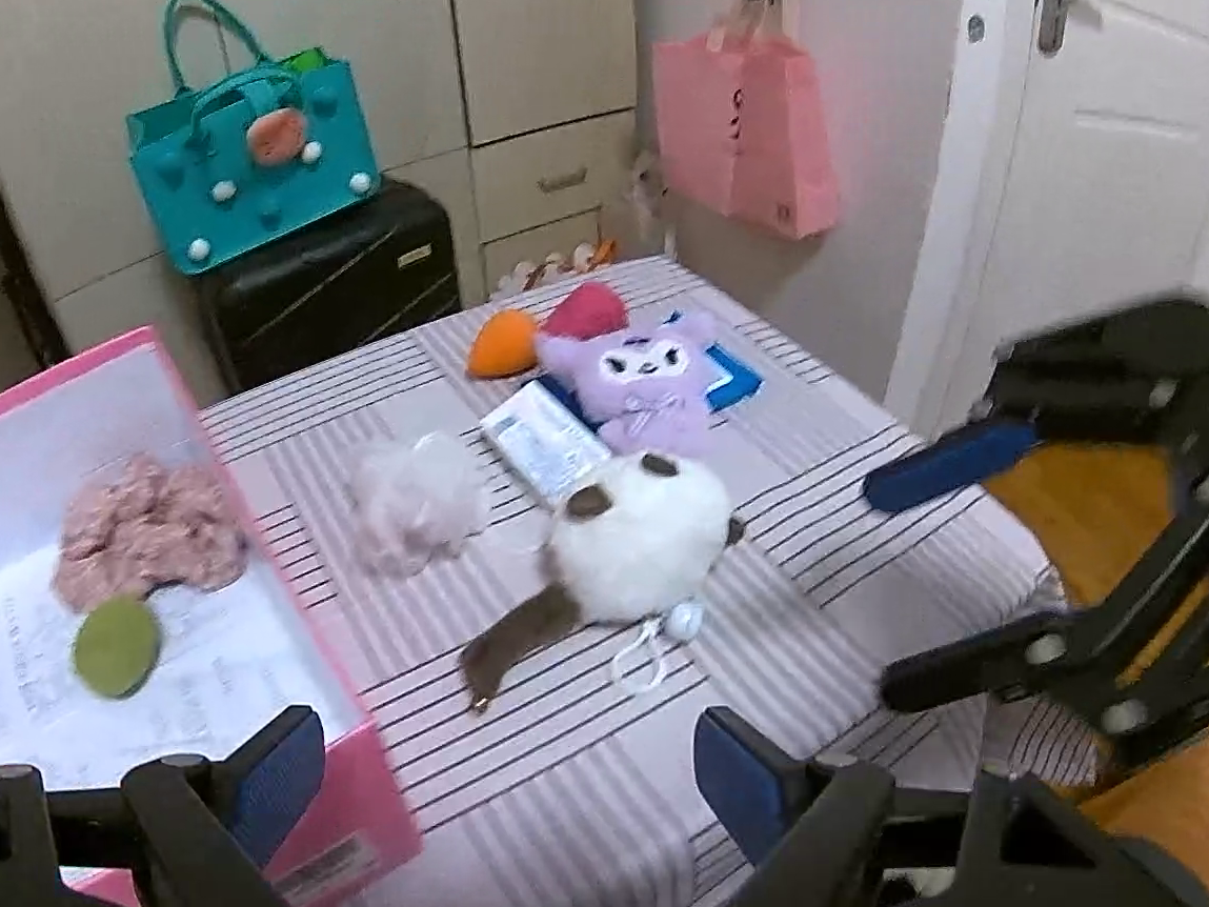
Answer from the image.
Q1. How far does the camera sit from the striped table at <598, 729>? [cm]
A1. Maybe 33.1 cm.

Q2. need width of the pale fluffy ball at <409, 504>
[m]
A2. 0.067 m, roughly.

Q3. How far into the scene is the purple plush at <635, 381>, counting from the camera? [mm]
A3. The depth is 418 mm.

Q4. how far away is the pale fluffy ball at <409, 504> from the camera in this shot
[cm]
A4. That's 37.7 cm.

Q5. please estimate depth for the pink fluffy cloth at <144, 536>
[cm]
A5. Around 37.4 cm.

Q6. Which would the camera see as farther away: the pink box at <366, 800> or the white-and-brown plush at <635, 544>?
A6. I'd go with the white-and-brown plush.

